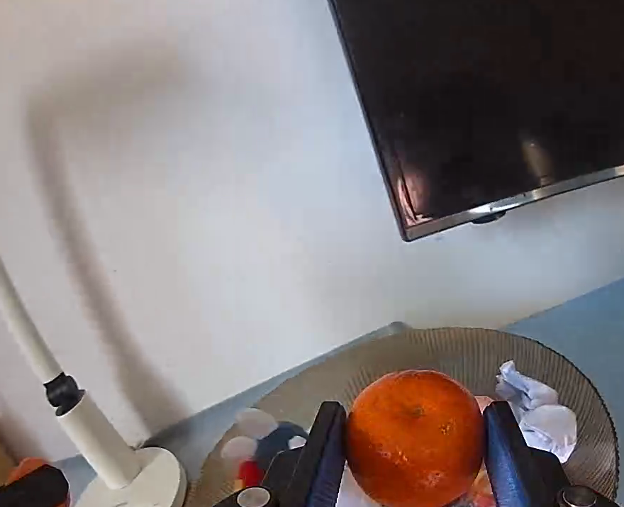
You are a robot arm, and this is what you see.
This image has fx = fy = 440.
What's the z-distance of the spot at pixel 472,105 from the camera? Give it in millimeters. 263 millimeters or so.
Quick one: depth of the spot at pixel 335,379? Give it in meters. It's about 0.342 meters away.
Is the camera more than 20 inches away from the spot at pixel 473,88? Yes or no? no
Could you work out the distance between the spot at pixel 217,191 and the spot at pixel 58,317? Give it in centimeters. Best guess: 23.1 centimeters.
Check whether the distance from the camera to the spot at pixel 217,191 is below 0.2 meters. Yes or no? no
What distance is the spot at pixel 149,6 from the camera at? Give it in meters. I'd estimate 0.337 meters.
